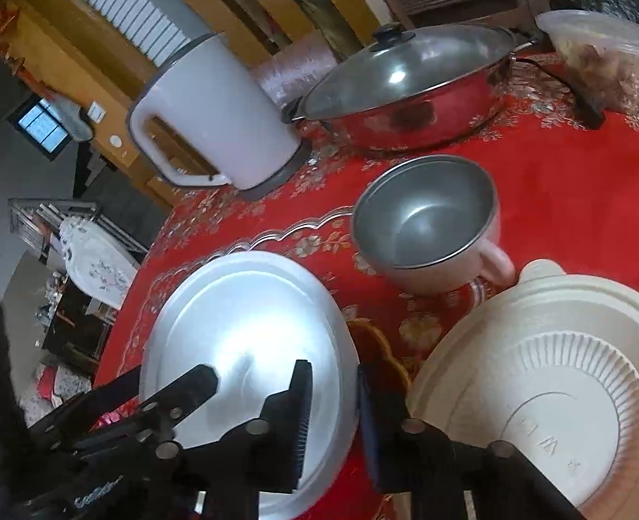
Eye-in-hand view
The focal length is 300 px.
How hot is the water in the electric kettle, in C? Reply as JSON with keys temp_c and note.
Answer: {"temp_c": null, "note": "can't tell the water temperature, or whether there is any water, from a photo"}
Is the surface at (126, 388) in excess of 0.07 meters from the lens? (Y/N)
Answer: Y
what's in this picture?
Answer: A wrist-camera view of a table with a kettle, a lidded pot, a mug, a round metal plate and a cream dish on a red patterned cloth, with black gripper jaws in front.
Estimate the camera's range to the surface at (483, 487). Give it in m. Round it. Reply in plain English.
Answer: Depth: 0.05 meters.
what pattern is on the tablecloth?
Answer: floral, with scalloped borders
